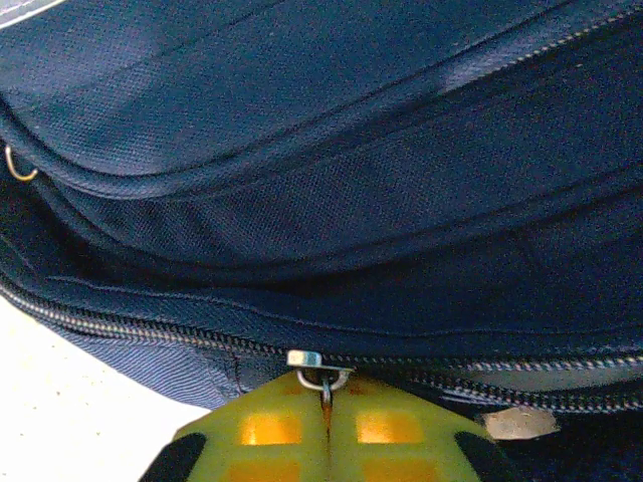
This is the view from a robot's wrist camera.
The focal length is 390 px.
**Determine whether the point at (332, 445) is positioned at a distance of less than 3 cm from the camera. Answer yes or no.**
no

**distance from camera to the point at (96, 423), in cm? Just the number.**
14.9

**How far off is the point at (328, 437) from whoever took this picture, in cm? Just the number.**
6.6

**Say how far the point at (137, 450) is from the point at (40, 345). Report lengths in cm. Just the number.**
5.8

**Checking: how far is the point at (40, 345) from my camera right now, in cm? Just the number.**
15.6

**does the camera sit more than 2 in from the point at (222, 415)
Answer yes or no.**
yes

